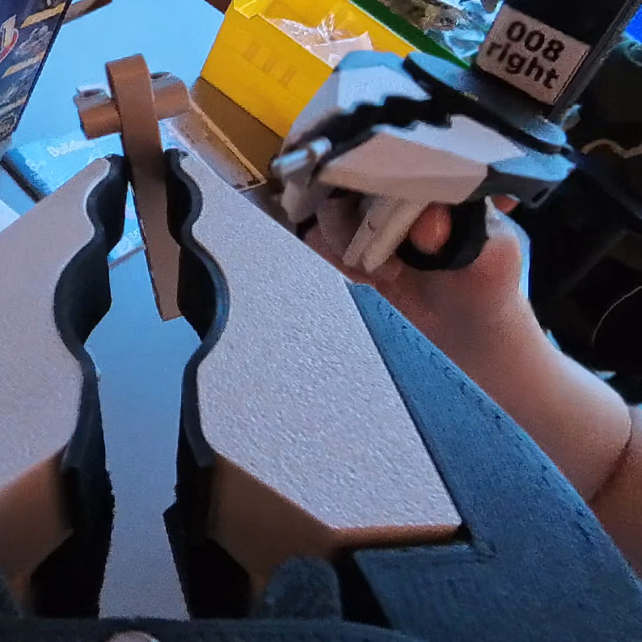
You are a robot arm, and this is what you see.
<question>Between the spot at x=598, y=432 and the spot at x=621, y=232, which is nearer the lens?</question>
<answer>The spot at x=598, y=432</answer>
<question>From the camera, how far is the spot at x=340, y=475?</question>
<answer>About 75 millimeters</answer>
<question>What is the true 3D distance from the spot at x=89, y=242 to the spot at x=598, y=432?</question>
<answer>About 439 millimeters</answer>
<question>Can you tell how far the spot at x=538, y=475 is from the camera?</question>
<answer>About 80 millimeters</answer>
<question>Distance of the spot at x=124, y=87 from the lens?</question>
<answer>About 127 millimeters</answer>
